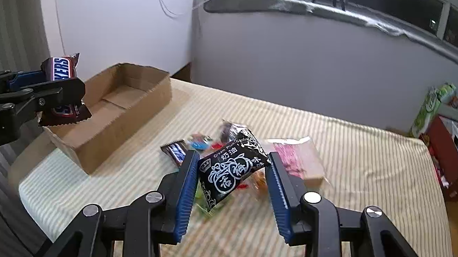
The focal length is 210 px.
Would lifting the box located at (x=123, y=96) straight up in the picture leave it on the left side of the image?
yes

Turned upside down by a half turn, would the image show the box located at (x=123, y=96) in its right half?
yes

